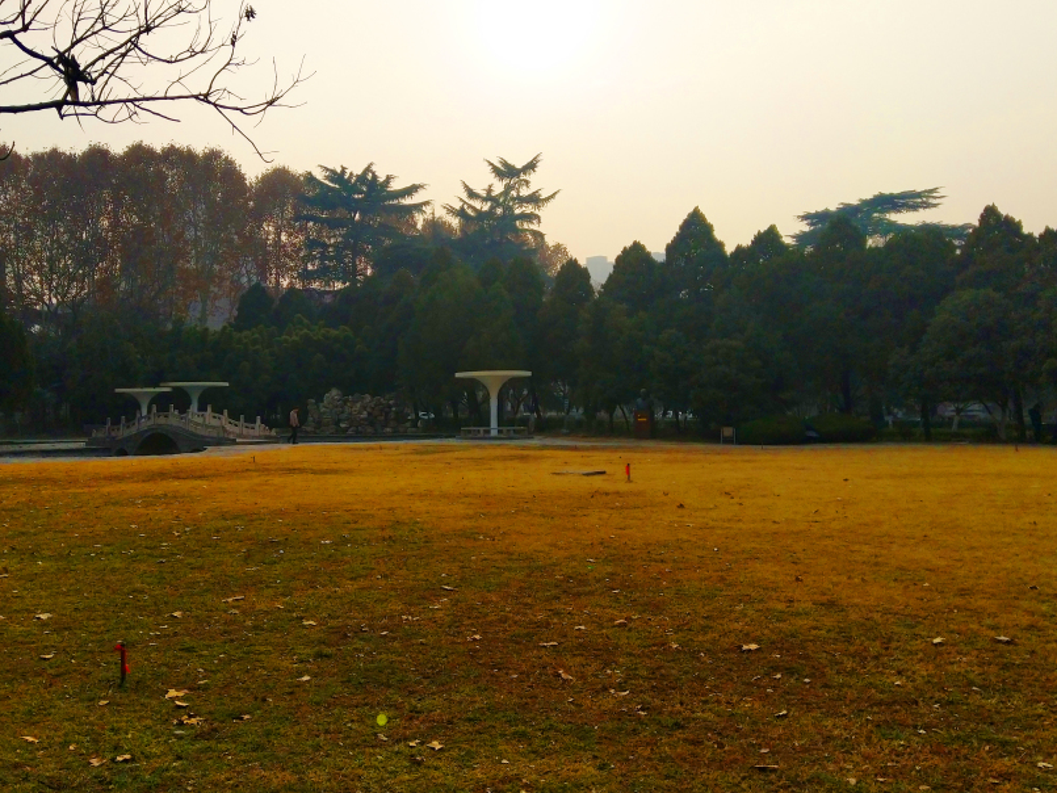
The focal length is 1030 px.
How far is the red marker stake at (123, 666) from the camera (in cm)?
825.0
